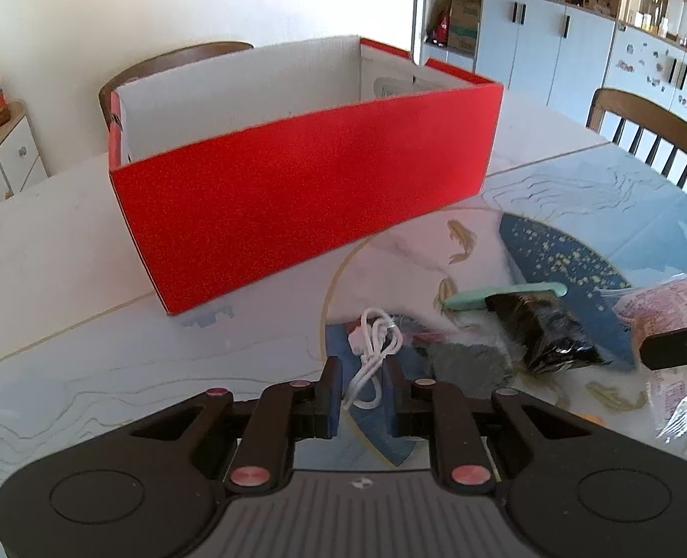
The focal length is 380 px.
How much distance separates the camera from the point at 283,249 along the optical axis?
0.786 feet

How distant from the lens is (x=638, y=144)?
699mm

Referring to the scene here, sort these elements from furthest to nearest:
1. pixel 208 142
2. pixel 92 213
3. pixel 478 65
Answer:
pixel 478 65 > pixel 92 213 > pixel 208 142

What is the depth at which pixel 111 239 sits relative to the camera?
0.284 meters

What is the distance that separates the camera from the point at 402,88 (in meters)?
0.344

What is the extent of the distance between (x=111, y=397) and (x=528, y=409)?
0.211 m

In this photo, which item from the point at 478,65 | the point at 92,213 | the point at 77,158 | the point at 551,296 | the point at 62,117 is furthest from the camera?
the point at 478,65

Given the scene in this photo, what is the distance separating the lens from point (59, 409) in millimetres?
172

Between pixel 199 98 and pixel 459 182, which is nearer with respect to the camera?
pixel 459 182

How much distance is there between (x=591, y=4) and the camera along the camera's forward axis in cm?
136.1

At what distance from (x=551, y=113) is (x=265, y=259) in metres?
0.541

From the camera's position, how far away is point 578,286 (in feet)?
0.783

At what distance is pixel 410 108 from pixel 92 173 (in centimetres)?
38.7

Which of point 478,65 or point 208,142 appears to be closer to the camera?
point 208,142

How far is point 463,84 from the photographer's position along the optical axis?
274 mm

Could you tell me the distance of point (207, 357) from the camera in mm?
205

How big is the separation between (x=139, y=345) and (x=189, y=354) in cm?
3.8

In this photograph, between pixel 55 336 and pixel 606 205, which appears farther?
pixel 606 205

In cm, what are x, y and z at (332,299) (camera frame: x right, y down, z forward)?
(-0.7, 1.3, 23.5)

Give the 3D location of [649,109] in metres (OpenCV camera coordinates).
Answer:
(0.746, -0.417, 0.624)

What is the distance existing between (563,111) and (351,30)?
1503mm

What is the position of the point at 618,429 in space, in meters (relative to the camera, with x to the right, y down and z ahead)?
(0.156, 0.087, 0.160)

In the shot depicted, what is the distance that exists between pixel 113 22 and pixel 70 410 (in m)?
1.009
